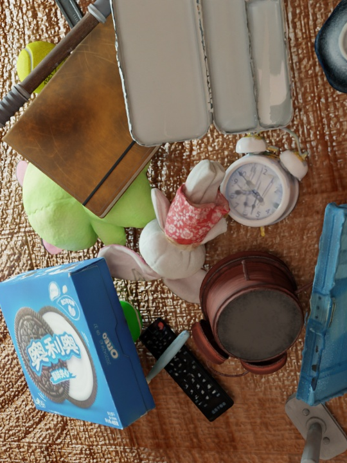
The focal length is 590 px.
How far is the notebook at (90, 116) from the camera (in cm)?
69.2
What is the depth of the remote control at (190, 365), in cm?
78.9
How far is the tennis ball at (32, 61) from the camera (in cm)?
74.9
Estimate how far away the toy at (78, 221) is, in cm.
75.0
